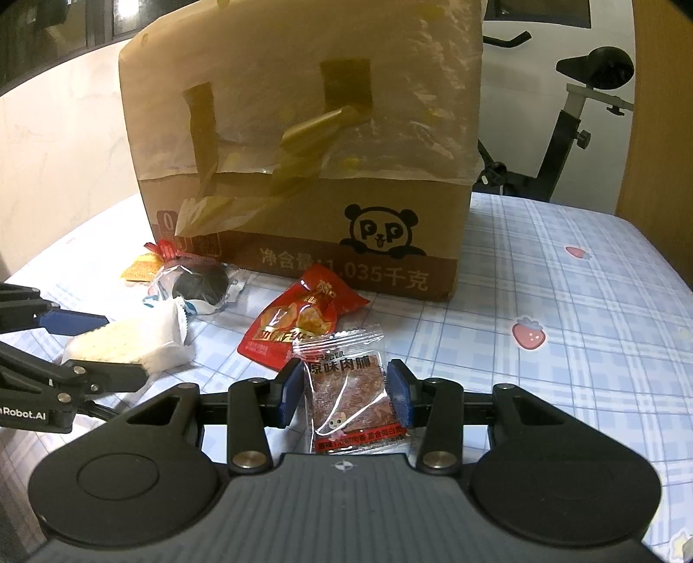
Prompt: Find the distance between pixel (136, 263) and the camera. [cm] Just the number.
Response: 25.2

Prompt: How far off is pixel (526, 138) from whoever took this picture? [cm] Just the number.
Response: 92.9

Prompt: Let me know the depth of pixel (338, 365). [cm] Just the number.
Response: 12.8

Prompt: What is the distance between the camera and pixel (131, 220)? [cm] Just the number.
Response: 37.1

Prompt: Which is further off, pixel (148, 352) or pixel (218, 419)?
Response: pixel (148, 352)

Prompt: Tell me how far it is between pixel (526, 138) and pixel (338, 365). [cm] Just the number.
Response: 117.1

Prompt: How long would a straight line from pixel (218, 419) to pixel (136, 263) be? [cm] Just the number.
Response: 23.6

